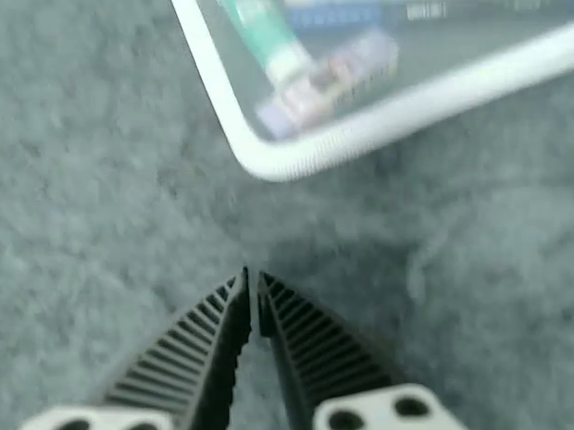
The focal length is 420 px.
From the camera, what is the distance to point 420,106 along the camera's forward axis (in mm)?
155

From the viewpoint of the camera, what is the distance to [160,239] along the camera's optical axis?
16.3 centimetres

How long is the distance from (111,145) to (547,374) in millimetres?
181

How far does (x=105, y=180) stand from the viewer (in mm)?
173

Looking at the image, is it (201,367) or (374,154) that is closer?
(201,367)

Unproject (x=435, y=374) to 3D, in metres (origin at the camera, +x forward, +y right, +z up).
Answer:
(0.136, 0.048, -0.052)

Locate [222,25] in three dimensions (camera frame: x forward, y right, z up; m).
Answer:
(0.178, -0.027, 0.080)

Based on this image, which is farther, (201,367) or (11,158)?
(11,158)

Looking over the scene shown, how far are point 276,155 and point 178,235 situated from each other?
4.9 centimetres

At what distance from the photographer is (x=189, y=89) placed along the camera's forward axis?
0.581 feet

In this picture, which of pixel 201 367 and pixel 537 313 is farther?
pixel 537 313

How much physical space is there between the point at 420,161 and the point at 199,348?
102mm

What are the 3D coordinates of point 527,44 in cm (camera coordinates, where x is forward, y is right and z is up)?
(15.5, 8.8, 6.2)

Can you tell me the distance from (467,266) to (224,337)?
87 millimetres

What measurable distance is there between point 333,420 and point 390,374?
0.74 inches

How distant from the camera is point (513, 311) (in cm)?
13.7

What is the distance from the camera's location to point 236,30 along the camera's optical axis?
177 mm

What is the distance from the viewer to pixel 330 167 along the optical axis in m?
0.156

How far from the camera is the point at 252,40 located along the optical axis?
0.572ft

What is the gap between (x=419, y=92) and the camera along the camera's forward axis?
157mm

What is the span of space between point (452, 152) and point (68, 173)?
15.4 centimetres
